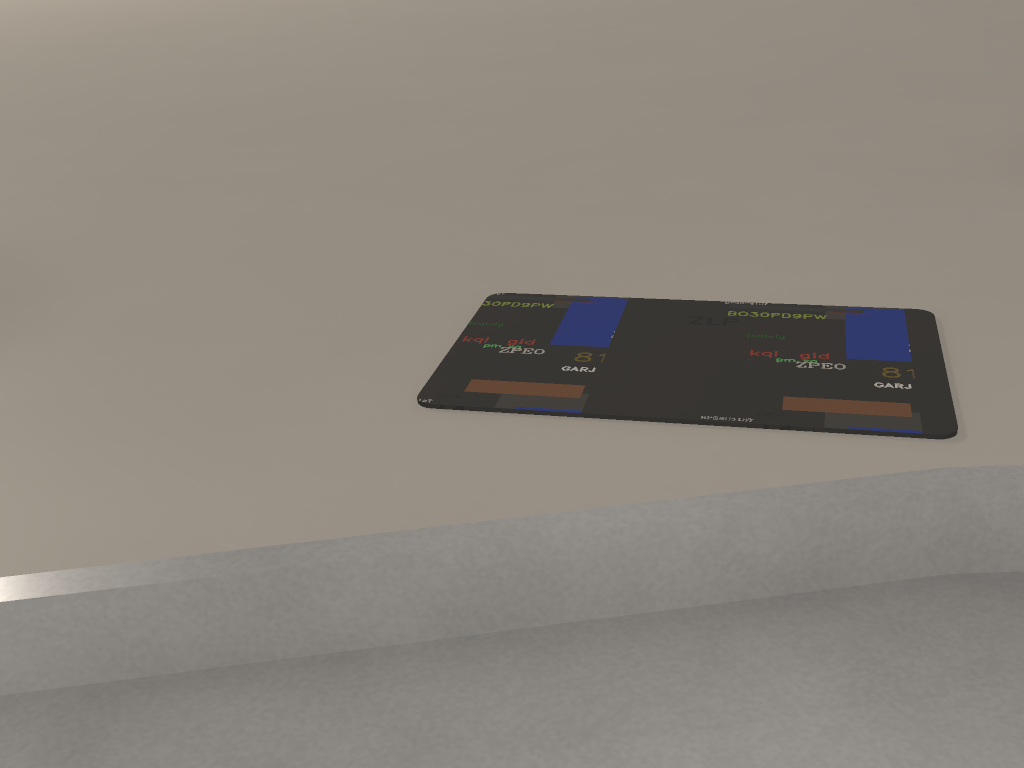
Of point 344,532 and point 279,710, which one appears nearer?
point 279,710

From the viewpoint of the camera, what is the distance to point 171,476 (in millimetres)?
188

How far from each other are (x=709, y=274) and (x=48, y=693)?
0.17 metres

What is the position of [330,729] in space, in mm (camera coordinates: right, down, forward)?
(-19, 36, 128)

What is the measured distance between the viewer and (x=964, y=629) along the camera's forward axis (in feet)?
0.46

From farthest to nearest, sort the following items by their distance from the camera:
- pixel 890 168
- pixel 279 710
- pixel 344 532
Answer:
1. pixel 890 168
2. pixel 344 532
3. pixel 279 710

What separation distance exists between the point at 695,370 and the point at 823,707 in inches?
3.65

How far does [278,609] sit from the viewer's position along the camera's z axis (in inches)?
5.40

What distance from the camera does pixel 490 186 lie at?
0.33 meters

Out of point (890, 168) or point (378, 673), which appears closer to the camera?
point (378, 673)

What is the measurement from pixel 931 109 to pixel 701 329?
0.21m

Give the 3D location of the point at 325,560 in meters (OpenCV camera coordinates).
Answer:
(-0.020, 0.019, 0.136)

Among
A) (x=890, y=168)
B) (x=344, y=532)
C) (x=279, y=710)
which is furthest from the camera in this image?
(x=890, y=168)

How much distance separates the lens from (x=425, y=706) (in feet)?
0.43

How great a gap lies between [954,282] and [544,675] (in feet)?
0.50

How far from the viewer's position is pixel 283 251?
28.8 cm

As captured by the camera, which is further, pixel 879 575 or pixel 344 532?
pixel 344 532

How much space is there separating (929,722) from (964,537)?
3.0 centimetres

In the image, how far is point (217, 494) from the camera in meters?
0.18

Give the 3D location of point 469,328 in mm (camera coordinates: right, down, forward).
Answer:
(-8, -10, 236)

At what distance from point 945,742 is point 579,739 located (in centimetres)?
3.6

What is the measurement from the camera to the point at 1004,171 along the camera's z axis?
0.33m

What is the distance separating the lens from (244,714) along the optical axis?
0.13 m
